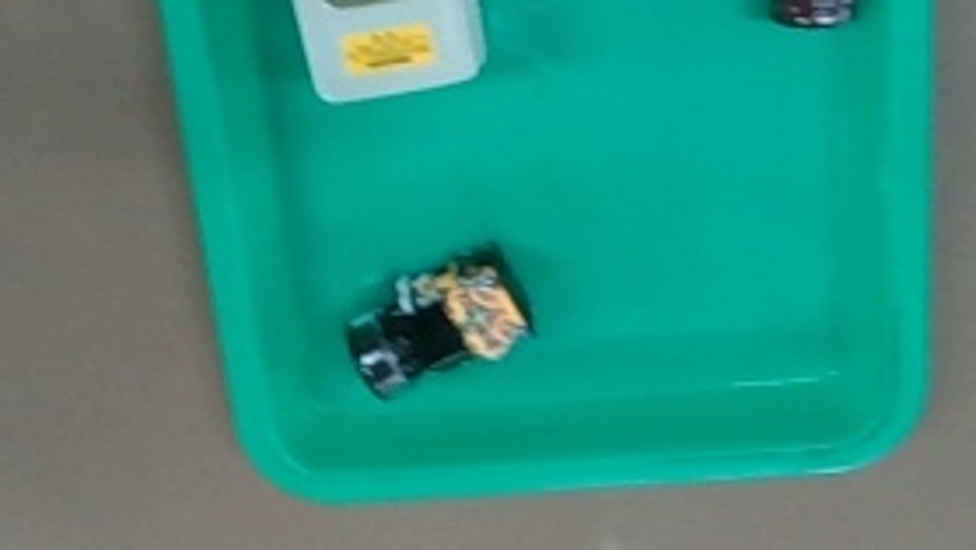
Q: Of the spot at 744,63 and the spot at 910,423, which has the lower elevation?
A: the spot at 744,63
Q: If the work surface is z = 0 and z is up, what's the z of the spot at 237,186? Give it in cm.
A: 2.1 cm
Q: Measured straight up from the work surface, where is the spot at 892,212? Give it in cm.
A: 2.4 cm
